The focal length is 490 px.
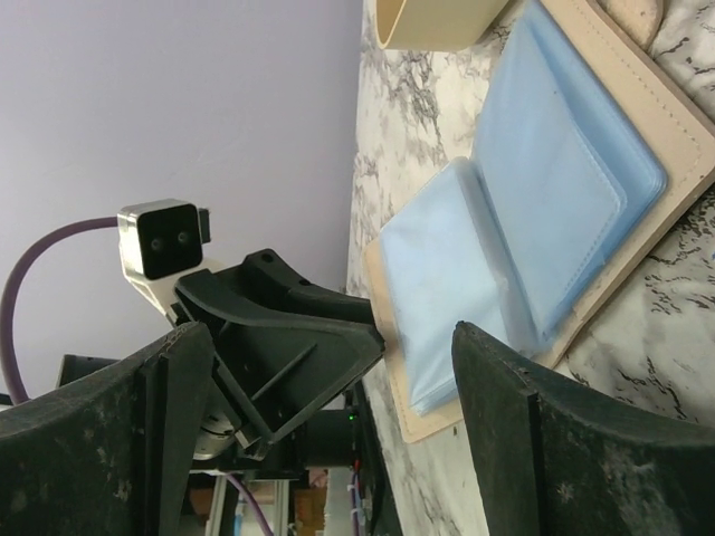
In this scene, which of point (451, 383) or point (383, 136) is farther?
point (383, 136)

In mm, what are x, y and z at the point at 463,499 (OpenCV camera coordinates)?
(52, 115, 239)

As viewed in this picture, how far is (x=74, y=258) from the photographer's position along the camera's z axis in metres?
0.702

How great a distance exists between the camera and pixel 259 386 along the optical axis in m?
0.247

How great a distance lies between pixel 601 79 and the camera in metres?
0.128

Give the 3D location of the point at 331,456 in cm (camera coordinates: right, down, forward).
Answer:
(-2.8, 19.7, 50.5)

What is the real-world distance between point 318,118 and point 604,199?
1.970 ft

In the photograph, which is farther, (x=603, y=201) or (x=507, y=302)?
(x=507, y=302)

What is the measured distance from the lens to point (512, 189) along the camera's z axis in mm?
167

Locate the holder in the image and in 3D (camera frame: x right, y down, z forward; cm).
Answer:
[692, 145], at (6.9, -2.5, 10.1)

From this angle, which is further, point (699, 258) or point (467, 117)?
point (467, 117)

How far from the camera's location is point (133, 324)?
2.479 ft

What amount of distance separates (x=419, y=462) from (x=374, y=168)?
287 mm

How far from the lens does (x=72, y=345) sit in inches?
29.64

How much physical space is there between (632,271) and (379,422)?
366 millimetres

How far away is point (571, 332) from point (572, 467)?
7.7cm

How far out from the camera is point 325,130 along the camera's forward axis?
68.5 centimetres

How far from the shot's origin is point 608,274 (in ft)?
0.408
